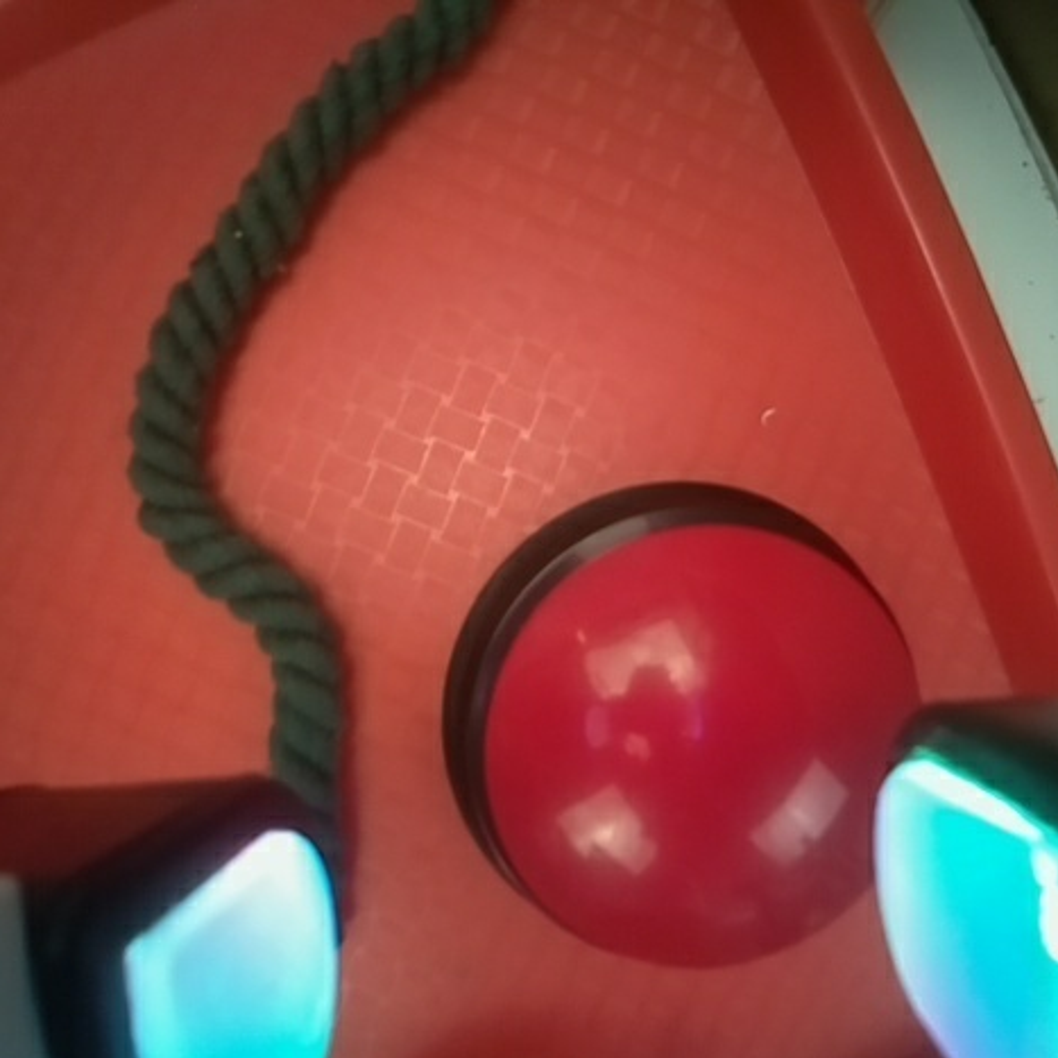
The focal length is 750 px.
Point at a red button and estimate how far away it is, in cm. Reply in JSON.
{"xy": [687, 762], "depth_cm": 11.2}
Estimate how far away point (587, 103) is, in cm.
14.6
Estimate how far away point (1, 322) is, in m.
0.135
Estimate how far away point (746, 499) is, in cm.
13.2
